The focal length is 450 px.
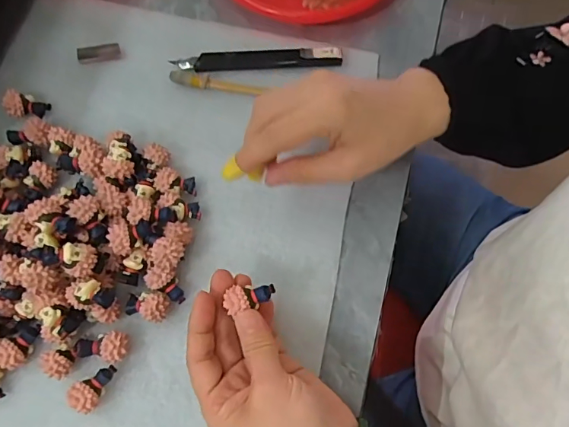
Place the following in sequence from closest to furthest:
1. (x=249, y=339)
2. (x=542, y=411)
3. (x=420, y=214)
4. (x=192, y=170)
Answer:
(x=542, y=411) → (x=249, y=339) → (x=192, y=170) → (x=420, y=214)

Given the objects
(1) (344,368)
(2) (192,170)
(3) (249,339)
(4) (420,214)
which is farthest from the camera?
(4) (420,214)

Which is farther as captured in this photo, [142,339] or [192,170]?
[192,170]

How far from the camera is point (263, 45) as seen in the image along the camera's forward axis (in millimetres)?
385

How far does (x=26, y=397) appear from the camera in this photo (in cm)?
30.0

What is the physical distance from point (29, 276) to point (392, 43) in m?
0.341

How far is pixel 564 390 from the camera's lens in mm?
215

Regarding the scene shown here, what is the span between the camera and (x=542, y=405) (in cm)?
21.9

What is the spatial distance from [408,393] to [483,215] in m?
0.218

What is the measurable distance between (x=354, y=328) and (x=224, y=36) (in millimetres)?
266

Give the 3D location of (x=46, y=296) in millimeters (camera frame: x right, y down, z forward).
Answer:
(-148, 52, 287)

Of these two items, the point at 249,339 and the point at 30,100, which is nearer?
the point at 249,339

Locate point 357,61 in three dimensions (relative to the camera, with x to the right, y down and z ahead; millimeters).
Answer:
(64, -131, 388)

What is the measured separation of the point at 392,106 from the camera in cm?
27.4

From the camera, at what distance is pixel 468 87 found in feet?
1.013

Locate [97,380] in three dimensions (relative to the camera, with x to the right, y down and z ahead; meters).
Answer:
(-0.120, 0.108, 0.292)

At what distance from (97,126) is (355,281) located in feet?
0.785

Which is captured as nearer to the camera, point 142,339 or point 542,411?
point 542,411

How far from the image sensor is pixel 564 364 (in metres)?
0.221

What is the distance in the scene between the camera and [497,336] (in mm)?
285

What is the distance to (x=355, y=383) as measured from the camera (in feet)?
0.993

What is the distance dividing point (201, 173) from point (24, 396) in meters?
0.193

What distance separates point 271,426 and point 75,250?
0.160 m
